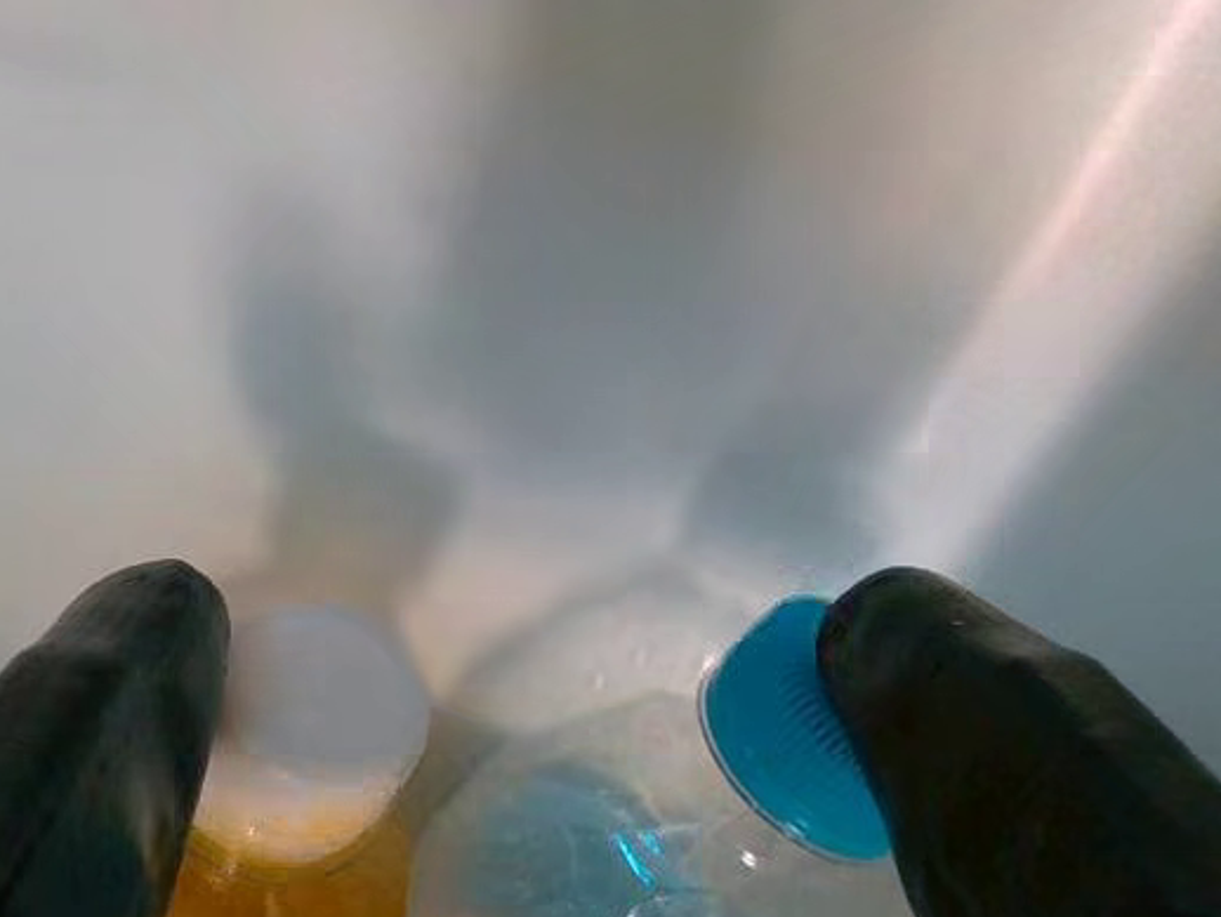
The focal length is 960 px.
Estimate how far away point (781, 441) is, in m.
0.123
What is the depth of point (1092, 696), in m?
0.071
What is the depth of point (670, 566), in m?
0.138
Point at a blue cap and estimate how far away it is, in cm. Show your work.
Pixel: (783, 720)
Endpoints: (756, 623), (812, 850)
Span in pixels = √((812 - 756)² + (850 - 623)²) = 234 px
Physical span ≈ 2.4 cm
Depth = focal length · physical span / span in pixels = 960 · 2.4 / 234 = 9.8 cm
